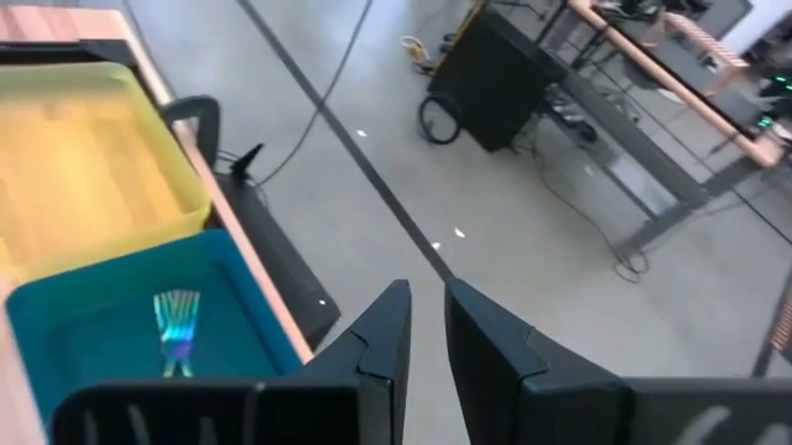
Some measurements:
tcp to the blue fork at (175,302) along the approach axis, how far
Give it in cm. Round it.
27
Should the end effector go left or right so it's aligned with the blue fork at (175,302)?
left
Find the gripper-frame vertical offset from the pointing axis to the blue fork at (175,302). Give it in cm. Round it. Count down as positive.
17
